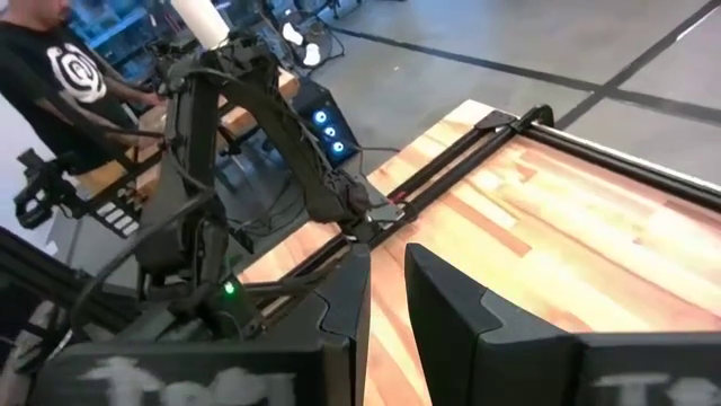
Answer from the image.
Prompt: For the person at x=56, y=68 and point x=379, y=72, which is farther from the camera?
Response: Point x=379, y=72

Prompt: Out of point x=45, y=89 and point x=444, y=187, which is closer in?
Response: Point x=444, y=187

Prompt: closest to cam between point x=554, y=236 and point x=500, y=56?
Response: Point x=554, y=236

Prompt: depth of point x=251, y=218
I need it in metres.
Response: 2.22 meters

